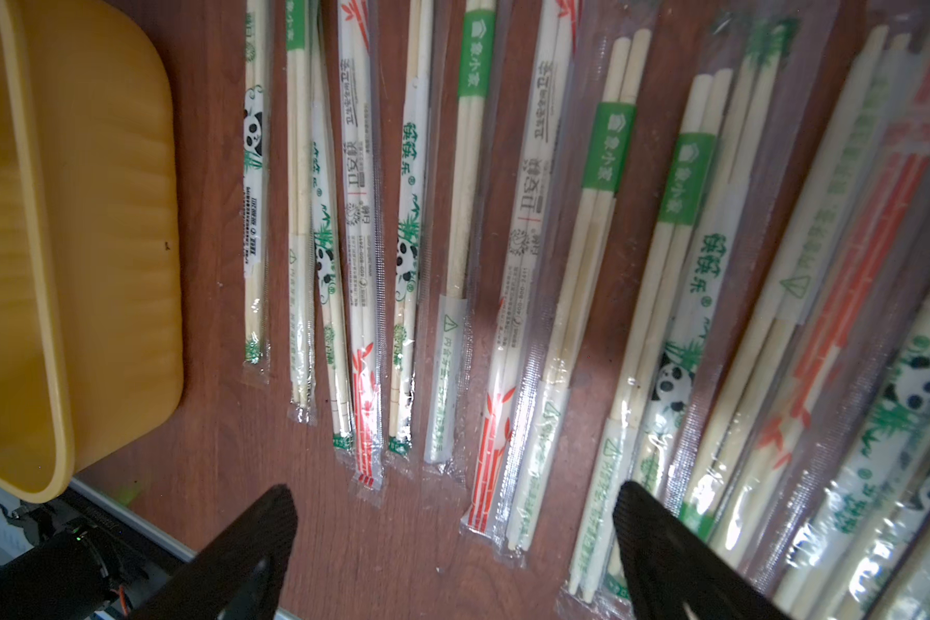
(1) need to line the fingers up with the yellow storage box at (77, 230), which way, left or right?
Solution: left
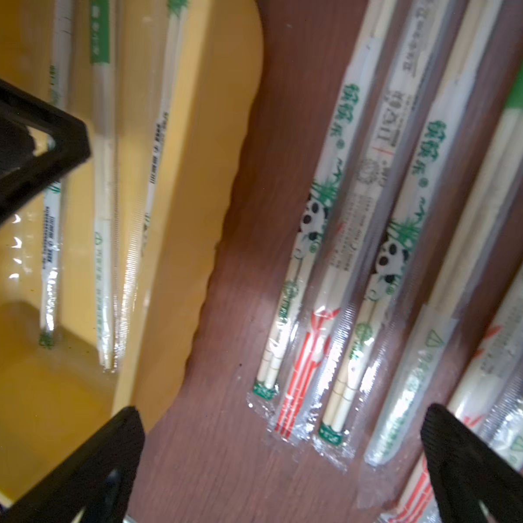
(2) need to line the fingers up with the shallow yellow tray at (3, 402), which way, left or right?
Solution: left
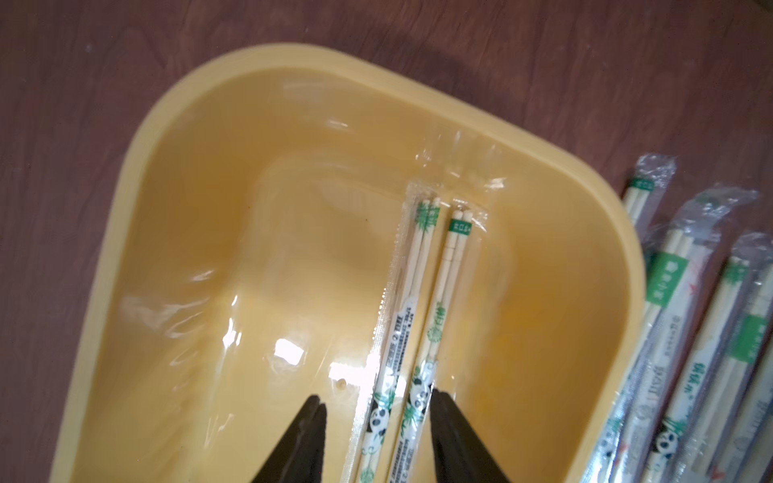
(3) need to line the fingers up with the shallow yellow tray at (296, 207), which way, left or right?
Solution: left
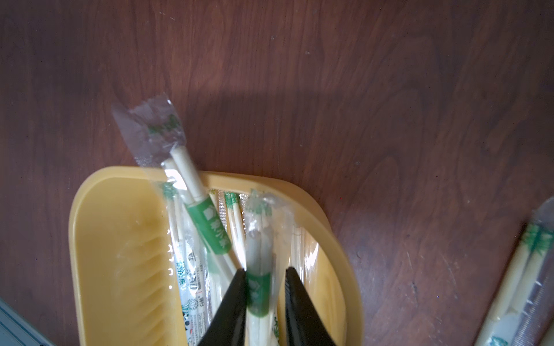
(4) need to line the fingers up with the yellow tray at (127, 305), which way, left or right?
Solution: left
